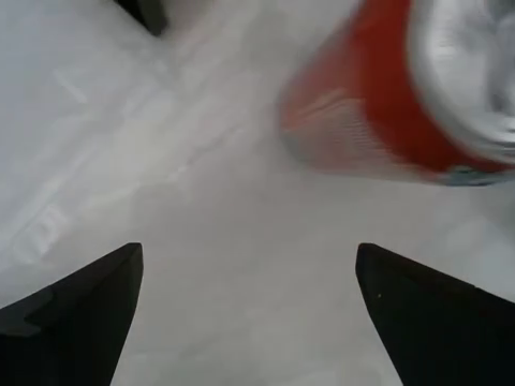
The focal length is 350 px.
| jaw tip to the can distance | 0.06 m |
